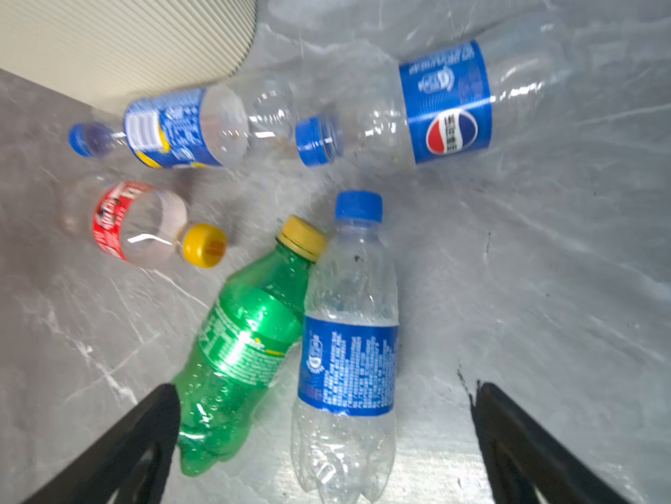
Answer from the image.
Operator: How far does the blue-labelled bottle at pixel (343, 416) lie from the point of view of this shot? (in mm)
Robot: ~159 mm
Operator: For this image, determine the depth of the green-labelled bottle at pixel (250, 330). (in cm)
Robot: ~18.1 cm
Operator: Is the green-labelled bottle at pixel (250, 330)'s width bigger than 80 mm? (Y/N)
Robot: N
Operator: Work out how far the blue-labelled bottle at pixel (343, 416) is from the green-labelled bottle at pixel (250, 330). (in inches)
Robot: ~2.6 in
